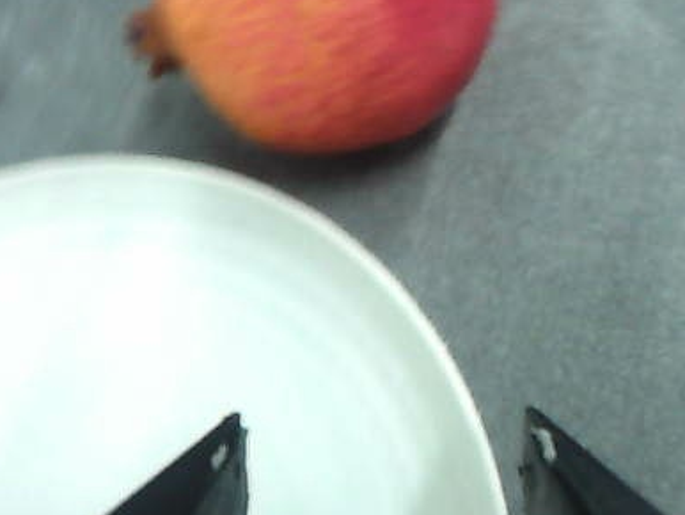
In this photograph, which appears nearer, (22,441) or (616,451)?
(616,451)

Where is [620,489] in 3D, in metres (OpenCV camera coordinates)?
(0.035, 0.029, 0.100)

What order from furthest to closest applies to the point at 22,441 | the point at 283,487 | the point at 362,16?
the point at 22,441
the point at 283,487
the point at 362,16

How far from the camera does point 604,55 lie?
21.4 cm

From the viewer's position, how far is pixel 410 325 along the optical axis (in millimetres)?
182

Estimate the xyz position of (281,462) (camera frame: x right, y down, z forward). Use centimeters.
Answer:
(-1.4, 4.7, 18.7)

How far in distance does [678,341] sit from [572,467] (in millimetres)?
87

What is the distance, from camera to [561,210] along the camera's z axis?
0.199m

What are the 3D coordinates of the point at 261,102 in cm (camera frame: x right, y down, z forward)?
(-1.8, -3.4, 17.8)

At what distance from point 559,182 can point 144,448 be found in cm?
12.1

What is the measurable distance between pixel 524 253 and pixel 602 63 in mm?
59

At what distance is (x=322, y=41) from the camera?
0.166 meters

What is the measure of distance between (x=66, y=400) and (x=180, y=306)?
36 millimetres

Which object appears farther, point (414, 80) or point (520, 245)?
point (520, 245)

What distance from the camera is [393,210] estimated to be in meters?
0.211

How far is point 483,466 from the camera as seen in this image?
166 millimetres

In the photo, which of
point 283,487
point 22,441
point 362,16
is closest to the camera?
point 362,16

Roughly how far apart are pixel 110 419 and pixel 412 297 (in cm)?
8.0

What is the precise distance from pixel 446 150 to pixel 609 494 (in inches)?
5.07

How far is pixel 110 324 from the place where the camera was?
8.33 inches

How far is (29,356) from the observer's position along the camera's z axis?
214 mm

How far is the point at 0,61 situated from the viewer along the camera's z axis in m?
0.268

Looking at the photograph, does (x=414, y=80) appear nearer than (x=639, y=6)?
Yes
